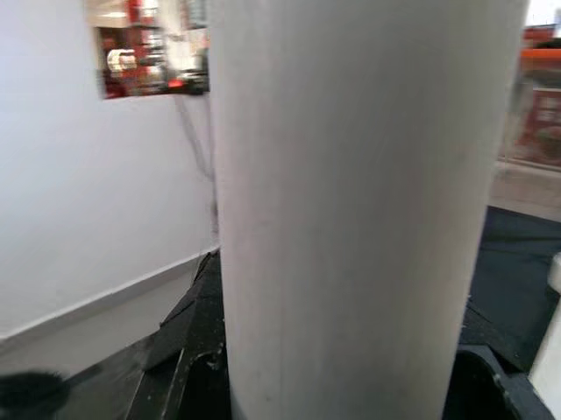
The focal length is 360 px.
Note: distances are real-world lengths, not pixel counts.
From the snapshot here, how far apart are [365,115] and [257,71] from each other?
16 millimetres

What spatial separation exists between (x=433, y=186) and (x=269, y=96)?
2.6 centimetres

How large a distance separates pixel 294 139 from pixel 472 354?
0.049m

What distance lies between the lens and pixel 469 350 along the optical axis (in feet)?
0.203

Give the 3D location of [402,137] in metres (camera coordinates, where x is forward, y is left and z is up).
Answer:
(0.046, -0.016, 0.009)

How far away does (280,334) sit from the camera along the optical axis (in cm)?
5.5

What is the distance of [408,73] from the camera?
0.142 ft

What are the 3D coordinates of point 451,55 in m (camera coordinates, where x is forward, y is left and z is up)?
(0.043, -0.021, 0.019)

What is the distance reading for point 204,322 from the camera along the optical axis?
0.065 metres

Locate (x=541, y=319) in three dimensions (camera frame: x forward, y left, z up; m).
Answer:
(0.414, -0.306, -0.133)

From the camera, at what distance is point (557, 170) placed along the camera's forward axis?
88.4cm

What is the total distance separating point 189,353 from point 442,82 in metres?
0.056

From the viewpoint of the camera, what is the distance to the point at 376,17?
42mm

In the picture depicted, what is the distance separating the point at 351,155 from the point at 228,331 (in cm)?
3.5

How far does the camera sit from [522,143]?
0.928m

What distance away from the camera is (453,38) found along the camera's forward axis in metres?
0.043

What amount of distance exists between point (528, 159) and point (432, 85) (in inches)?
42.87

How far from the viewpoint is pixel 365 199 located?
4.9 centimetres
